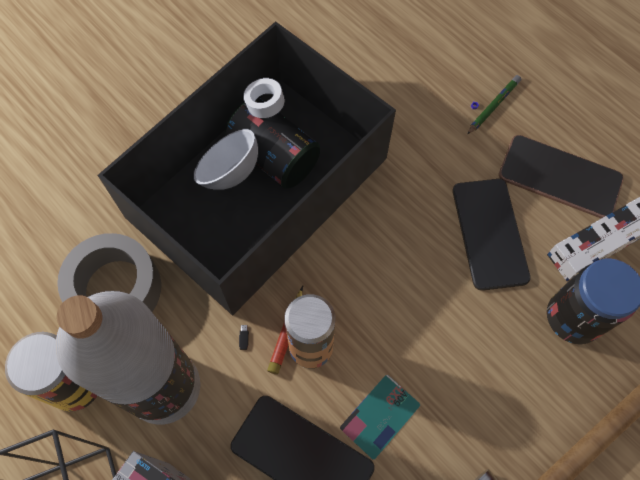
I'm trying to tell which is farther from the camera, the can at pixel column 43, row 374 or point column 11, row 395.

point column 11, row 395

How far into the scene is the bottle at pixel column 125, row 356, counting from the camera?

55.2 cm

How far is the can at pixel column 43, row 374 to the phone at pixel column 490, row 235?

55.4 cm

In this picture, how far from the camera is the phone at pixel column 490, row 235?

86.3 cm

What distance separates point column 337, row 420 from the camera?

78.1 cm

